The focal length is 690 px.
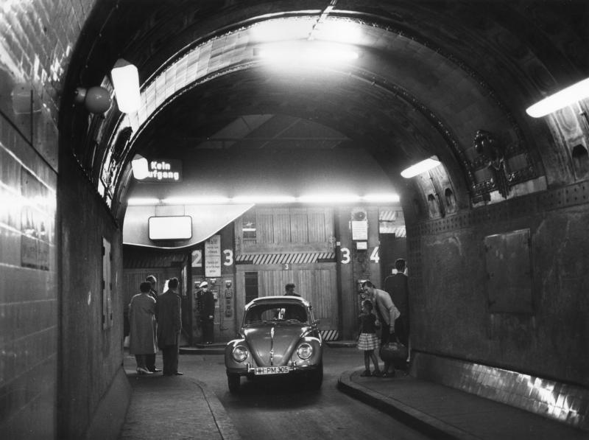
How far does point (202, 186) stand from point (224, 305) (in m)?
4.73

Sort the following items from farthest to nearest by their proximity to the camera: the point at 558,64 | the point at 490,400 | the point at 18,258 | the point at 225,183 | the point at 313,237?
the point at 313,237, the point at 225,183, the point at 490,400, the point at 558,64, the point at 18,258

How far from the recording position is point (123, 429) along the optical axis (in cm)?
847

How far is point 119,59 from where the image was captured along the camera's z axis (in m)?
6.29

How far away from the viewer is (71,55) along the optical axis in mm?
4988

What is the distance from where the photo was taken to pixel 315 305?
74.9ft

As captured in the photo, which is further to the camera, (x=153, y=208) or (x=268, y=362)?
(x=153, y=208)

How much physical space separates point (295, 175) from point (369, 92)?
8557 mm

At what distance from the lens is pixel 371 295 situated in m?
13.0

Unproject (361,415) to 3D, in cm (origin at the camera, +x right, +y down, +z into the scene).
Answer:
(95, 279, 984)

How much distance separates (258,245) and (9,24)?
19.3 m

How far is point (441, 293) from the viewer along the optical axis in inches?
459

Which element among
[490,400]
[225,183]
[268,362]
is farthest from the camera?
[225,183]

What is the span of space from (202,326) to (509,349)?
14.0 meters

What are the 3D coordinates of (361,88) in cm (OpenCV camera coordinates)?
(111, -217, 1137)

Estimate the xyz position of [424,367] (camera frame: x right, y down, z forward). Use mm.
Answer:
(2317, 2626, 12266)

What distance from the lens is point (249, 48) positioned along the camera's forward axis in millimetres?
9812

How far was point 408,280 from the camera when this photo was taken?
13047mm

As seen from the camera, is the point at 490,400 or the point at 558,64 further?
the point at 490,400

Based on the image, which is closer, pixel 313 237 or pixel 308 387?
pixel 308 387

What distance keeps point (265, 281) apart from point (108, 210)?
42.9ft

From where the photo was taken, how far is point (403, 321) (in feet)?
46.4

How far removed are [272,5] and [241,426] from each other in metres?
5.46
